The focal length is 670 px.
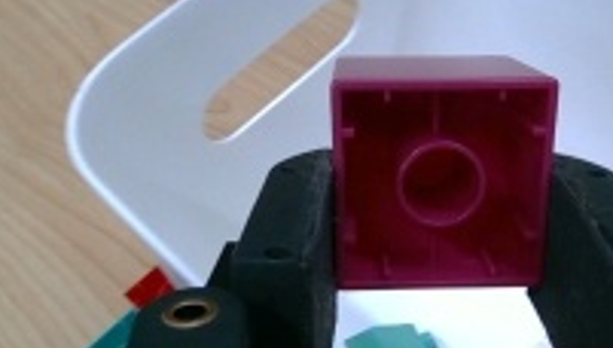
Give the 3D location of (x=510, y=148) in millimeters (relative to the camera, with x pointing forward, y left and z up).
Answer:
(96, -30, 4)

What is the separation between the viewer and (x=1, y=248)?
0.355 metres

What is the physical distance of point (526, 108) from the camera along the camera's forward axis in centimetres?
9.3

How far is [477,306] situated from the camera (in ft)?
0.936

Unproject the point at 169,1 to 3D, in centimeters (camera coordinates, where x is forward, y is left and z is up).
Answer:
(45.6, 8.9, 11.5)

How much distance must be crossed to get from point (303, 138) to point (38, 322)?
0.155 meters

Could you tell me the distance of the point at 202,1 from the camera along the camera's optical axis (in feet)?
0.701

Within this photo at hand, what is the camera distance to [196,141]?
23.8 cm

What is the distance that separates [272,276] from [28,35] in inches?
17.09

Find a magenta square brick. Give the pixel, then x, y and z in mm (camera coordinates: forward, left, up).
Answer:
(440, 187), at (100, -21, -2)

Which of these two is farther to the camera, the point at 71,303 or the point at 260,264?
the point at 71,303

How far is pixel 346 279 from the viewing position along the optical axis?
99 mm

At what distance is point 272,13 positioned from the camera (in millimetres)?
237

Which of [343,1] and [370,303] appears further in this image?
[343,1]

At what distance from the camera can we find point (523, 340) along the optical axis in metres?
0.273

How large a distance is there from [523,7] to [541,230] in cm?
19.3

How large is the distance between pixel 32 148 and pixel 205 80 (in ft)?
0.675

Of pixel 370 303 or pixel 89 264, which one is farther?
pixel 89 264
